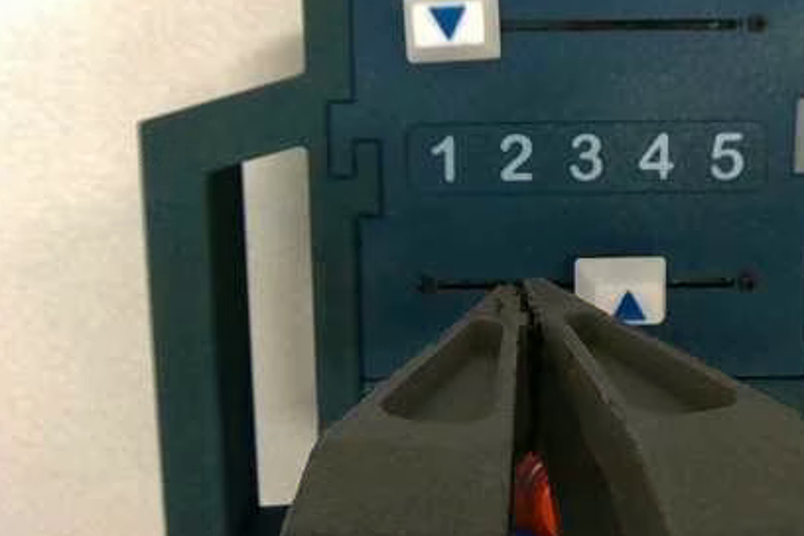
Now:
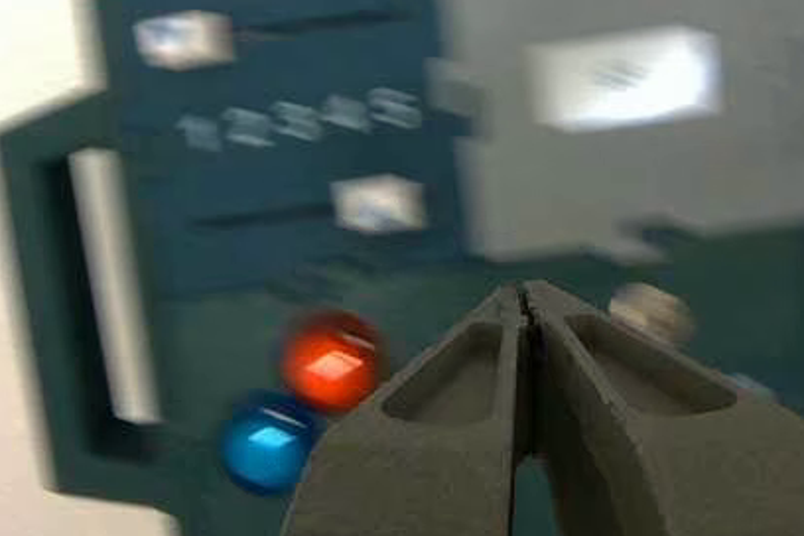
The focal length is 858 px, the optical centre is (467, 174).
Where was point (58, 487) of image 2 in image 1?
out of view
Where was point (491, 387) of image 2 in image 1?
on the gripper
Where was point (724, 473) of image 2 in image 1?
on the gripper
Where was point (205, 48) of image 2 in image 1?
[481, 40]
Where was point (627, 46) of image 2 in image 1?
out of view
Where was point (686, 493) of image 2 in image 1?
on the gripper
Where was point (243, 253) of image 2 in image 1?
hidden
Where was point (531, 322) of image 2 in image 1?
on the gripper
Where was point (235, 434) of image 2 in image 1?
out of view
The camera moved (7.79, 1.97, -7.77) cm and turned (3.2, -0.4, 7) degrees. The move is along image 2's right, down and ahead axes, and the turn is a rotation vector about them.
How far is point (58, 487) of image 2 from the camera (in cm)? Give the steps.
Match in image 1: out of view, so can't triangulate
Depth ≈ 27.2 cm
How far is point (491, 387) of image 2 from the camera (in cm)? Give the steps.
Match in image 1: it moves with the camera, so can't triangulate
Depth ≈ 9.8 cm
